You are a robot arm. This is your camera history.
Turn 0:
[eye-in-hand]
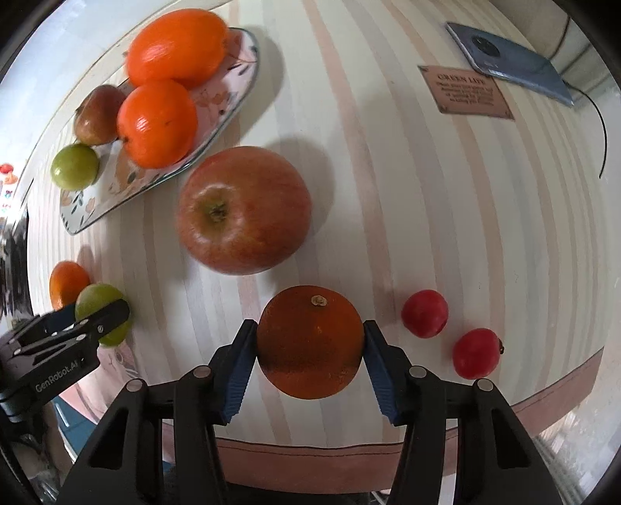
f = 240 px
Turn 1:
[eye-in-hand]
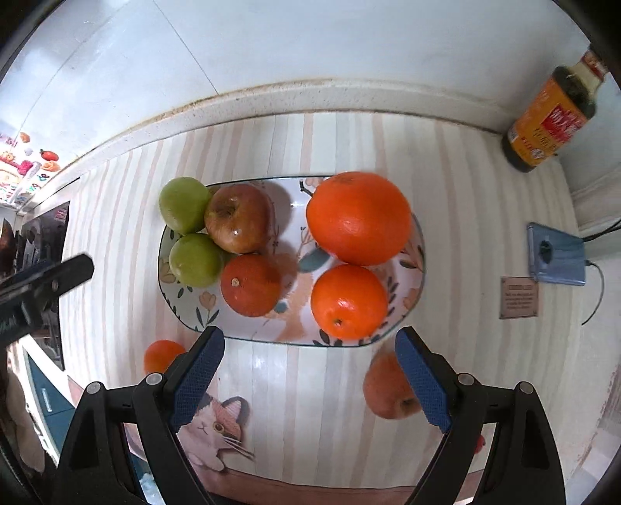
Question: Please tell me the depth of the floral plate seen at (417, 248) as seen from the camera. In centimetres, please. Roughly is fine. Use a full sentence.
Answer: The floral plate seen at (417, 248) appears at a camera distance of 20 centimetres.

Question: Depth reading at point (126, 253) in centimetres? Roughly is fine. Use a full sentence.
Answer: Point (126, 253) is at a depth of 28 centimetres.

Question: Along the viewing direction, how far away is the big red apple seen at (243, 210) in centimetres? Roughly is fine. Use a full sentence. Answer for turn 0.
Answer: From the look of it, the big red apple seen at (243, 210) is 8 centimetres from the camera.

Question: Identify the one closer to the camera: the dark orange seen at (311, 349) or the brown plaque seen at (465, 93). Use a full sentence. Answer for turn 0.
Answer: Of the dark orange seen at (311, 349) and the brown plaque seen at (465, 93), nearest the camera position is the dark orange.

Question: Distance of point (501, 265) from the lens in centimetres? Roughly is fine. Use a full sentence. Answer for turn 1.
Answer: Looking through the camera, point (501, 265) is about 21 centimetres away.

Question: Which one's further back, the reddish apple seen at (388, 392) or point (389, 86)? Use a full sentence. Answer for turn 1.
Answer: Looking at the reddish apple seen at (388, 392) and point (389, 86), the one further back is point (389, 86).

